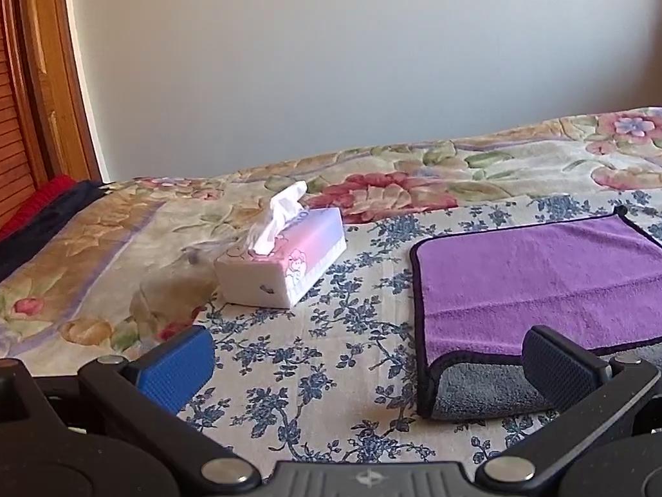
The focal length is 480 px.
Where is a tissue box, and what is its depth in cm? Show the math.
Position in the image: (282, 266)
Edges: (251, 229), (313, 284)
Size in the image = √((313 − 251)² + (284 − 229)²) = 83 px
Actual size ≈ 8.8 cm
Distance from the camera = focal length × actual size / size in the image = 480 × 8.8 / 83 = 50.9 cm
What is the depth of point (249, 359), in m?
0.402
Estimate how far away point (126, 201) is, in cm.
87.6
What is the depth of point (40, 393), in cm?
7.3
